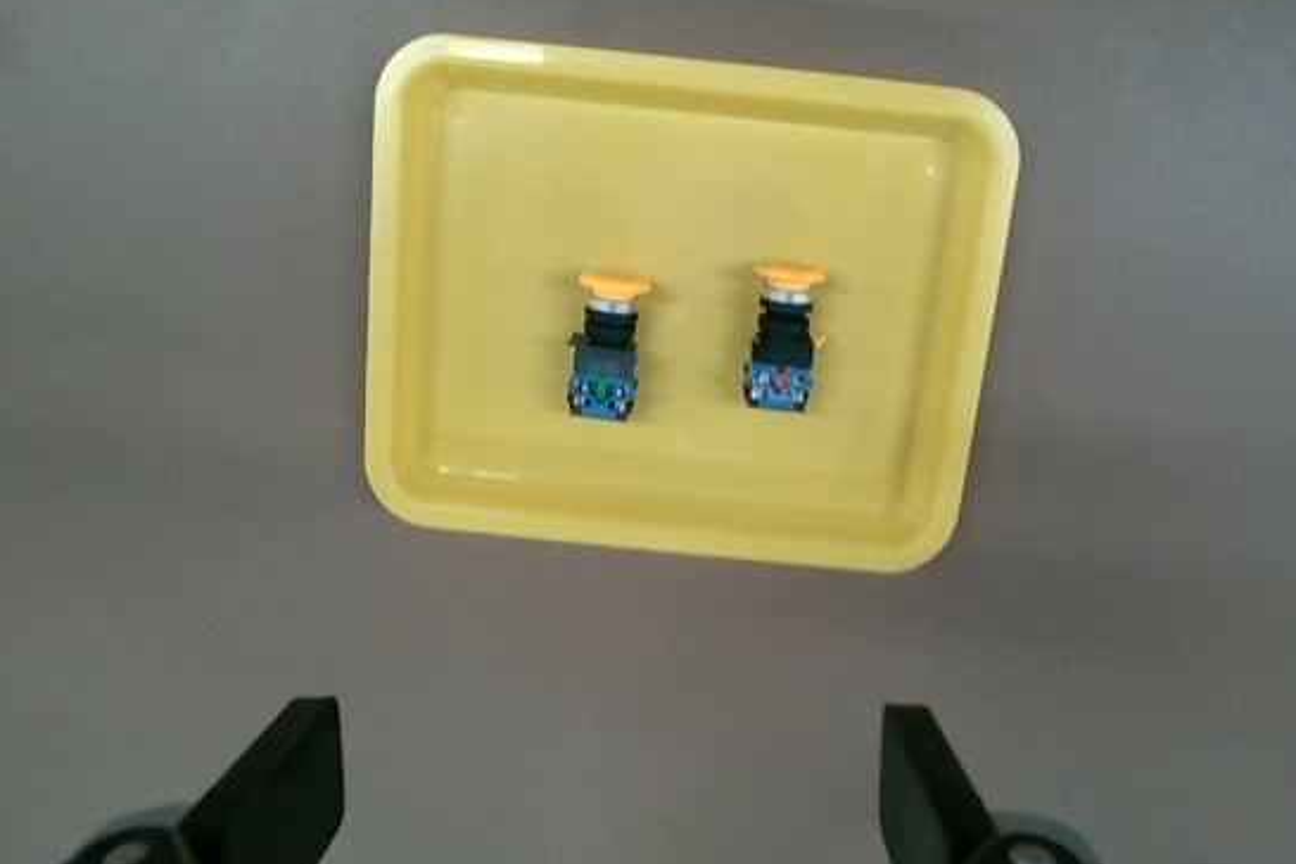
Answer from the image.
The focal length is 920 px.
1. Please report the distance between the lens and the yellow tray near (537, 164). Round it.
Its depth is about 0.50 meters.
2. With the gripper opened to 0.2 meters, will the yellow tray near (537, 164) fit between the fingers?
No
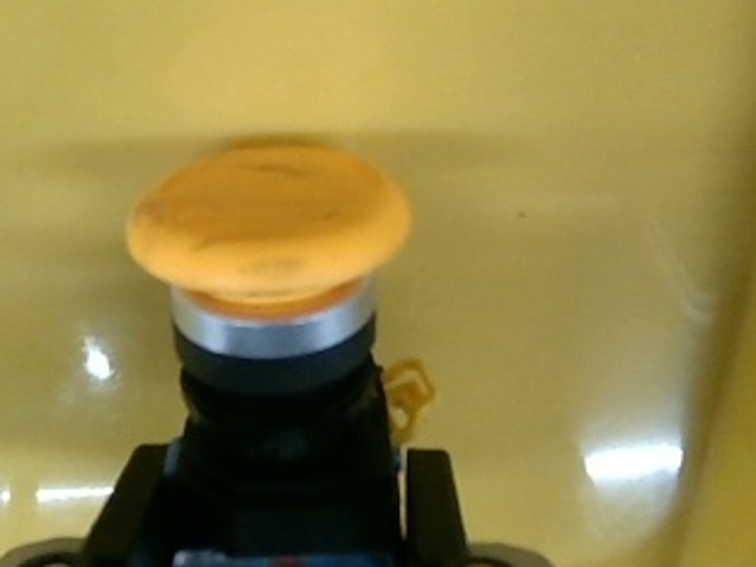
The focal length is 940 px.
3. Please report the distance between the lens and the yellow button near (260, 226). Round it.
Its depth is about 0.12 meters.
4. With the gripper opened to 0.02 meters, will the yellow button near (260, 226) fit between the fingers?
No
